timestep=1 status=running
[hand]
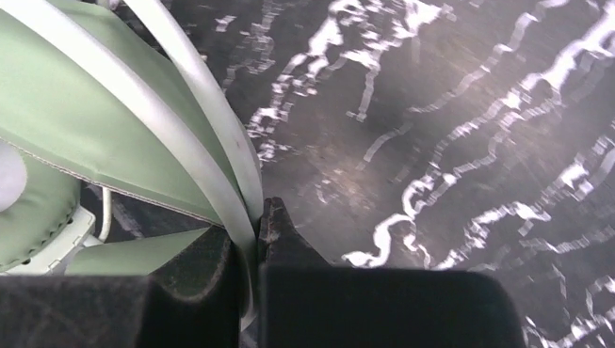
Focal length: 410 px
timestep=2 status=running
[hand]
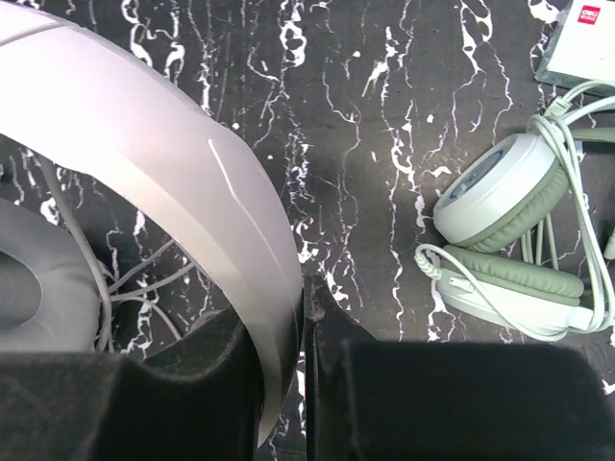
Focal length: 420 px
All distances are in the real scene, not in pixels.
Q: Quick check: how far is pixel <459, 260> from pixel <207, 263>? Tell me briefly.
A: About 25.0 cm.
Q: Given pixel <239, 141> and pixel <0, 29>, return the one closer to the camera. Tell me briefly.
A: Looks like pixel <0, 29>.
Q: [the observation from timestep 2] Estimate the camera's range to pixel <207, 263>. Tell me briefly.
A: The camera is 8.9 cm from pixel <207, 263>.
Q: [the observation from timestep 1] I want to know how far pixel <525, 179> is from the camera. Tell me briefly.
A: Around 30.3 cm.
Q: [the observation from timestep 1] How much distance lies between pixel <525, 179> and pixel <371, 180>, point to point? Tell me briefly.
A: Just about 10.8 cm.
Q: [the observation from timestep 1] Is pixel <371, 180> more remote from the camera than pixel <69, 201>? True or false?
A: True.
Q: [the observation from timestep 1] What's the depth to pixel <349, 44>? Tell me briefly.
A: Somewhere near 30.8 cm.
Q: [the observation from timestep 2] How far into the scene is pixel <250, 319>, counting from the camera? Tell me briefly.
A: 9.5 cm or so.
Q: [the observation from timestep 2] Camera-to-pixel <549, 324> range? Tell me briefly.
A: About 28.0 cm from the camera.
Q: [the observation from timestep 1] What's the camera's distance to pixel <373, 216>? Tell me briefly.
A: It's about 33.3 cm away.
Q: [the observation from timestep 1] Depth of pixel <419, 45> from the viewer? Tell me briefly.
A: The depth is 29.8 cm.
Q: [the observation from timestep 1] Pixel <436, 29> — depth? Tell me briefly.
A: It's 29.3 cm away.
